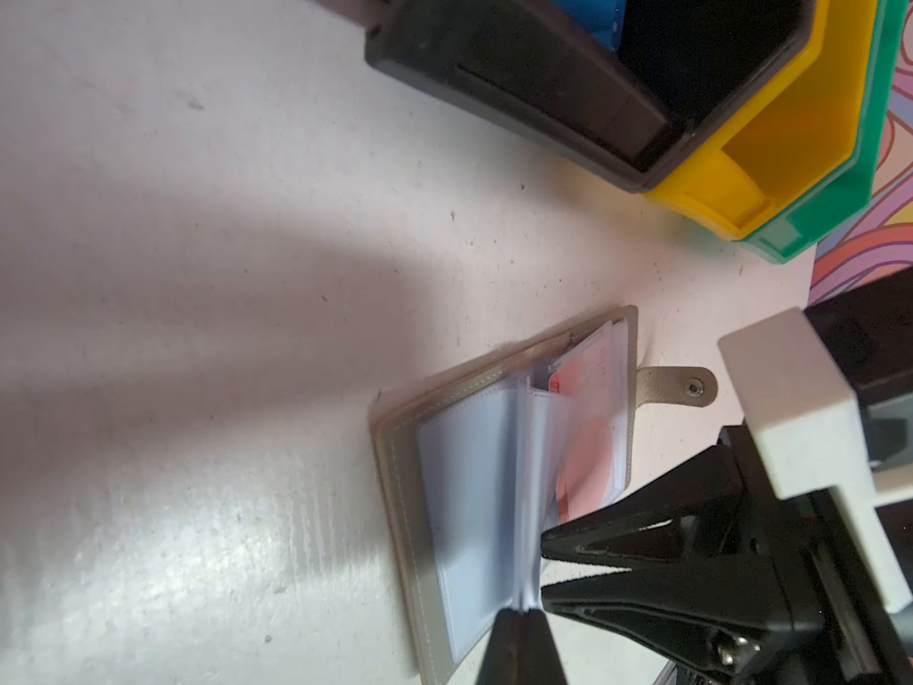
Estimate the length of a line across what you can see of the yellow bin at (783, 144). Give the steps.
Actual span ≈ 12.7 cm
Opposite edges: (708, 227), (876, 10)
Span in pixels = √((876 - 708)² + (227 - 10)²) = 274 px
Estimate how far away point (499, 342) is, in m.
0.175
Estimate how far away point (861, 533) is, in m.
0.129
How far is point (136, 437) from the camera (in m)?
0.097
